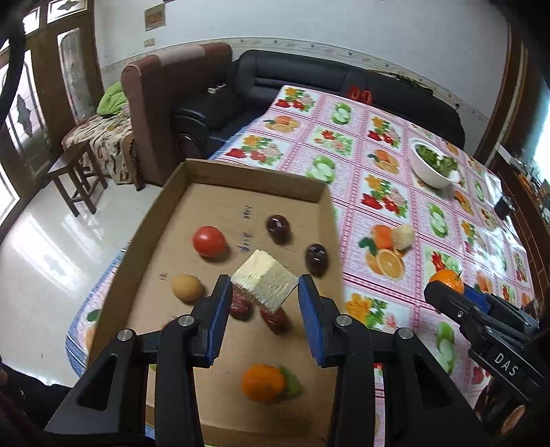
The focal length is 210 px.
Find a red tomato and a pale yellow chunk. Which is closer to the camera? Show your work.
Red tomato: pixel (209, 241), depth ≈ 20.6 cm
Pale yellow chunk: pixel (265, 279), depth ≈ 10.6 cm
Comparison: 10.6 < 20.6
Answer: pale yellow chunk
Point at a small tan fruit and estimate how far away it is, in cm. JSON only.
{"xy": [187, 288], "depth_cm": 17.8}
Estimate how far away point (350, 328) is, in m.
0.07
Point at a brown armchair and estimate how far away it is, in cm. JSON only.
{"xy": [162, 103], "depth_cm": 101.7}
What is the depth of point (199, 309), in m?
0.08
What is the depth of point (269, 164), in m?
0.35
